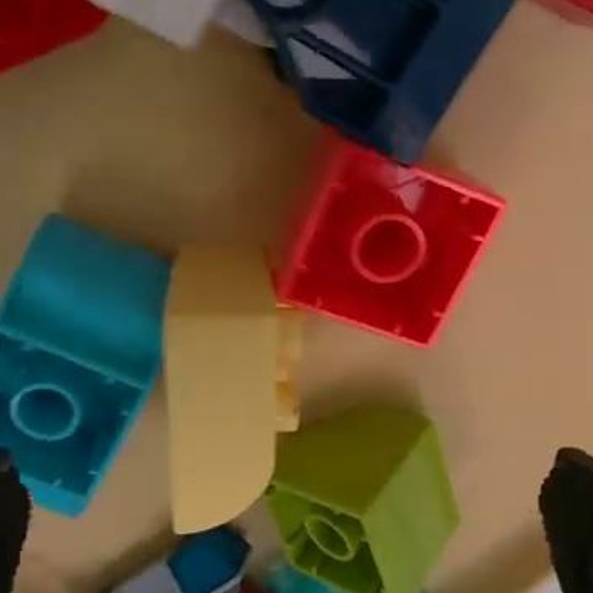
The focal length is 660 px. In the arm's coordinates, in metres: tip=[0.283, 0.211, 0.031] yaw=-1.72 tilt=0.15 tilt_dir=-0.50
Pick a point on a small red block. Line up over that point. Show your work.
Small red block: pixel (391, 251)
Spot straight below the gripper: (272, 394)
Gap right in the picture ~ 0.023 m
Gap up in the picture ~ 0.022 m
Picture right, in the arm's axes = (cos(yaw), sin(yaw)) = (cos(-1.72), sin(-1.72)) = (-0.149, -0.989)
Picture up, in the arm's axes = (-sin(yaw), cos(yaw)) = (0.989, -0.149)
Move = gap right * picture right + gap up * picture up = 0.023 * (-0.149, -0.989) + 0.022 * (0.989, -0.149) = (0.018, -0.026) m
Goal = tip + move = (0.283, 0.211) + (0.018, -0.026) = (0.301, 0.185) m
Length of the move = sqrt(0.018**2 + (-0.026)**2) = 0.032 m
Lined up before the move (within 0.02 m)? 0.032 >= 0.02, so no
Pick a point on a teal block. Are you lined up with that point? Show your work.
Teal block: pixel (54, 366)
Spot straight below the gripper: (272, 394)
Gap right in the picture ~ -0.043 m
Gap up in the picture ~ 0.000 m
Picture right, in the arm's axes = (cos(yaw), sin(yaw)) = (cos(-1.72), sin(-1.72)) = (-0.149, -0.989)
Picture up, in the arm's axes = (-sin(yaw), cos(yaw)) = (0.989, -0.149)
Move = gap right * picture right + gap up * picture up = -0.043 * (-0.149, -0.989) + 0.000 * (0.989, -0.149) = (0.006, 0.043) m
Goal = tip + move = (0.283, 0.211) + (0.006, 0.043) = (0.289, 0.254) m
Length of the move = sqrt(0.006**2 + 0.043**2) = 0.043 m
Lined up (within 0.02 m)? 0.043 >= 0.02, so no
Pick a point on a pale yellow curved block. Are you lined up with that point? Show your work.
Pale yellow curved block: pixel (219, 384)
Spot straight below the gripper: (272, 394)
Gap right in the picture ~ -0.009 m
Gap up in the picture ~ 0.002 m
Picture right, in the arm's axes = (cos(yaw), sin(yaw)) = (cos(-1.72), sin(-1.72)) = (-0.149, -0.989)
Picture up, in the arm's axes = (-sin(yaw), cos(yaw)) = (0.989, -0.149)
Move = gap right * picture right + gap up * picture up = -0.009 * (-0.149, -0.989) + 0.002 * (0.989, -0.149) = (0.003, 0.009) m
Goal = tip + move = (0.283, 0.211) + (0.003, 0.009) = (0.286, 0.220) m
Length of the move = sqrt(0.003**2 + 0.009**2) = 0.009 m
Lined up (within 0.02 m)? 0.009 < 0.02, so yes
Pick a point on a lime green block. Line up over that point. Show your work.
Lime green block: pixel (374, 496)
Spot straight below the gripper: (272, 394)
Gap right in the picture ~ 0.021 m
Gap up in the picture ~ -0.030 m
Picture right, in the arm's axes = (cos(yaw), sin(yaw)) = (cos(-1.72), sin(-1.72)) = (-0.149, -0.989)
Picture up, in the arm's axes = (-sin(yaw), cos(yaw)) = (0.989, -0.149)
Move = gap right * picture right + gap up * picture up = 0.021 * (-0.149, -0.989) + (-0.030) * (0.989, -0.149) = (-0.033, -0.016) m
Goal = tip + move = (0.283, 0.211) + (-0.033, -0.016) = (0.250, 0.195) m
Length of the move = sqrt((-0.033)**2 + (-0.016)**2) = 0.037 m
Lined up before the move (within 0.02 m)? 0.037 >= 0.02, so no
